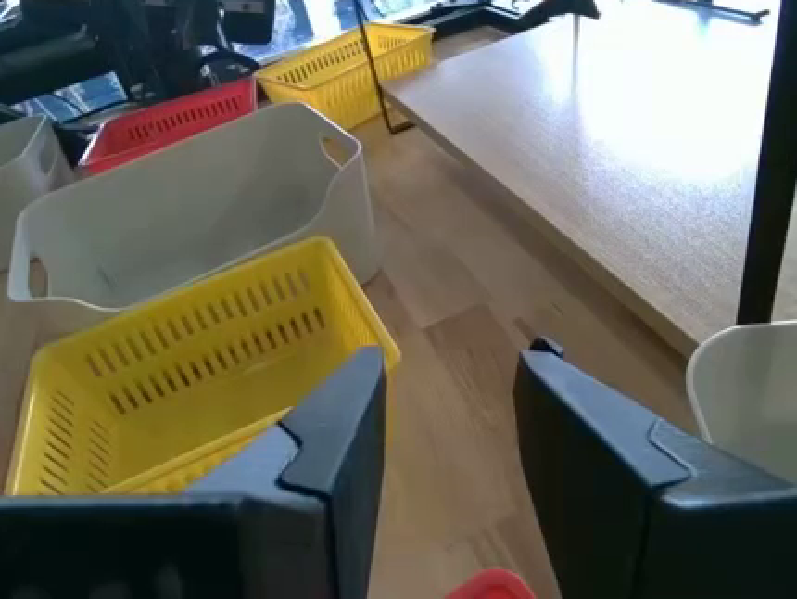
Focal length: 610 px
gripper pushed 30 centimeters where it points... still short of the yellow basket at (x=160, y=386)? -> No.
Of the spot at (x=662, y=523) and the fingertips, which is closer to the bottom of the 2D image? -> The spot at (x=662, y=523).
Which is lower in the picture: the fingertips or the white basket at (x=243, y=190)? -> The fingertips.
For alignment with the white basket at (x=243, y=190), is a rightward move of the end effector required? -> No.
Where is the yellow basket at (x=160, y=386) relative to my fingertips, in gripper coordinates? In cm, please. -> Left: 13.3 centimeters, down: 11.1 centimeters, forward: 17.5 centimeters.
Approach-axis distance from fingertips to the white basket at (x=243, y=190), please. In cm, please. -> 31.7 centimeters.
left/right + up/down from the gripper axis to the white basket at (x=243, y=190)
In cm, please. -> Left: 11.7 centimeters, down: 4.1 centimeters.
